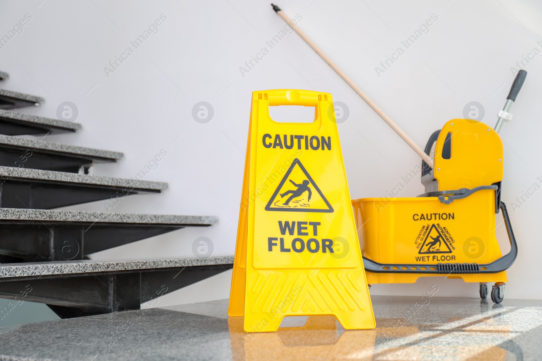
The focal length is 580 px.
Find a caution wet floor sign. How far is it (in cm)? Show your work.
Pixel: (296, 222)
Opposite edges: (288, 91), (303, 313)
Apparent span = √((303 − 288)² + (313 − 91)²) = 223 px
Real span ≈ 57.5 cm
Depth = focal length × real span ÷ apparent span = 580 × 57.5 ÷ 223 = 149.6 cm
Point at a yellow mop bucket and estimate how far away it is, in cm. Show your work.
Pixel: (443, 216)
Opposite edges: (393, 281), (500, 138)
Apparent span = √((500 − 393)² + (281 − 138)²) = 179 px
Real span ≈ 56.3 cm
Depth = focal length × real span ÷ apparent span = 580 × 56.3 ÷ 179 = 182.4 cm
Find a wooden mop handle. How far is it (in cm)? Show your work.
Pixel: (355, 88)
Opposite edges: (272, 5), (432, 164)
Apparent span = √((432 − 272)² + (164 − 5)²) = 226 px
Real span ≈ 84.1 cm
Depth = focal length × real span ÷ apparent span = 580 × 84.1 ÷ 226 = 215.8 cm
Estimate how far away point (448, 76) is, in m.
2.134
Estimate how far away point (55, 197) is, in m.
1.993
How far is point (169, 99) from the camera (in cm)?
260.5
